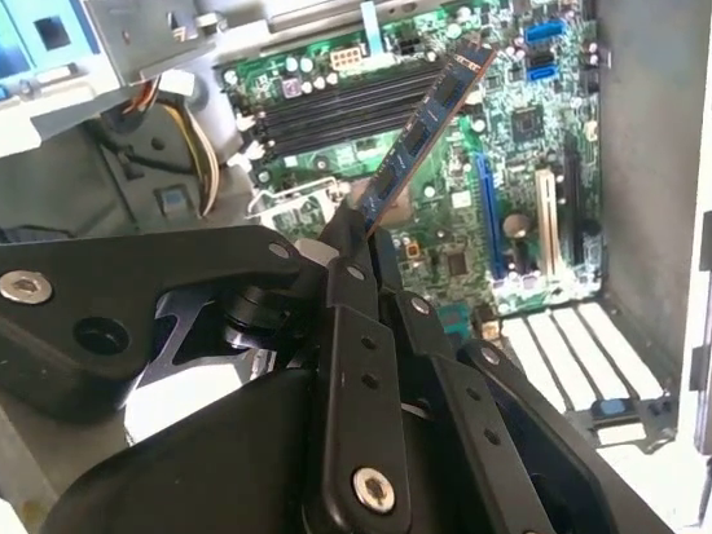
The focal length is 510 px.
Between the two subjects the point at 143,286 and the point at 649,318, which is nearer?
the point at 143,286

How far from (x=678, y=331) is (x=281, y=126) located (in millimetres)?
288

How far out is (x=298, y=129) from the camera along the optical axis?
352mm

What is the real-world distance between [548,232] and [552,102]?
0.303ft

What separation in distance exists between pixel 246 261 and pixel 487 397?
52mm

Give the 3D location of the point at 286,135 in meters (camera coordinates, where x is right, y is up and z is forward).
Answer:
(-0.048, 0.092, 0.353)

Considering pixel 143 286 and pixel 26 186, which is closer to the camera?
pixel 143 286

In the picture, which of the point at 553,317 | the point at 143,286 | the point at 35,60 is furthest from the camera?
the point at 553,317

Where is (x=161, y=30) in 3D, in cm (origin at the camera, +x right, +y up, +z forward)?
(-10.2, 12.4, 25.9)

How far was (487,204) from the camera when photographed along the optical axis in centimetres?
38.3

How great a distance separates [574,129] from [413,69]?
0.12 m

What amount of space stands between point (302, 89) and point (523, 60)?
0.483ft

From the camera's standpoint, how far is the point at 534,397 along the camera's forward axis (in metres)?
0.11

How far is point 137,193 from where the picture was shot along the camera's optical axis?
389 millimetres

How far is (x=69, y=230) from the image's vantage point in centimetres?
30.1

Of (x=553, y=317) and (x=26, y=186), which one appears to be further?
(x=553, y=317)

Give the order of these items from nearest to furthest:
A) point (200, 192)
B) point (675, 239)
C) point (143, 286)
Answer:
point (143, 286), point (675, 239), point (200, 192)

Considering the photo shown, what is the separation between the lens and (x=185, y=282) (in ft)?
0.29

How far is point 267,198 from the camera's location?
37.1 centimetres

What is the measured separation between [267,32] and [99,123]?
0.462 feet

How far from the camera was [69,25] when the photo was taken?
0.18m

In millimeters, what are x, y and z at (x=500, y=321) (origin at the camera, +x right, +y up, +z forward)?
(120, -45, 431)

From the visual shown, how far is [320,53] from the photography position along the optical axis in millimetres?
331
